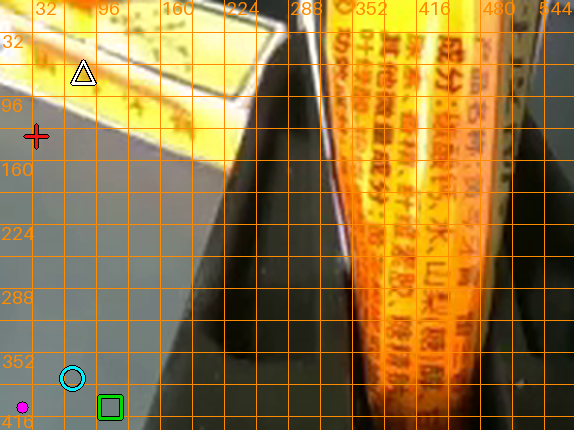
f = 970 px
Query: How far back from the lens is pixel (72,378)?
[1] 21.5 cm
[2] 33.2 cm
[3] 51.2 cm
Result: [2]
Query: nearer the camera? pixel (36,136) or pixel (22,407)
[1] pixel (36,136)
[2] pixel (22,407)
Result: [2]
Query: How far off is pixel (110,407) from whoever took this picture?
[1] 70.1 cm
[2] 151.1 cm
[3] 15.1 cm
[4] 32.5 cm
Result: [4]
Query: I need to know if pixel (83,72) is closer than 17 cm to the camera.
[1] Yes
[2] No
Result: [2]
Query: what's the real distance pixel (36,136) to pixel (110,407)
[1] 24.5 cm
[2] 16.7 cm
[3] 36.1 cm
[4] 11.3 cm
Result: [4]
